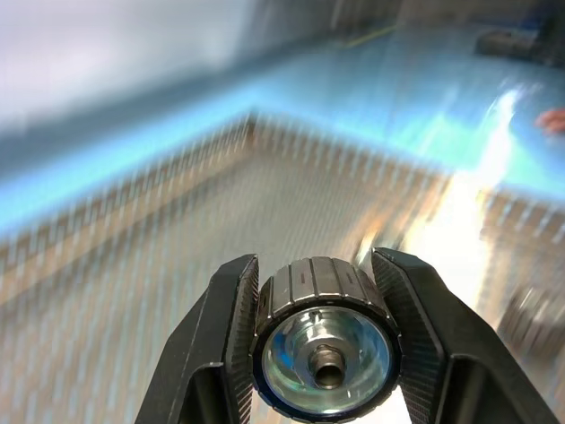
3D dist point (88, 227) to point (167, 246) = 7 centimeters
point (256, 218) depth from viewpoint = 31 centimeters
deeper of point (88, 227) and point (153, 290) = point (88, 227)
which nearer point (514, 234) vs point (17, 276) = point (17, 276)
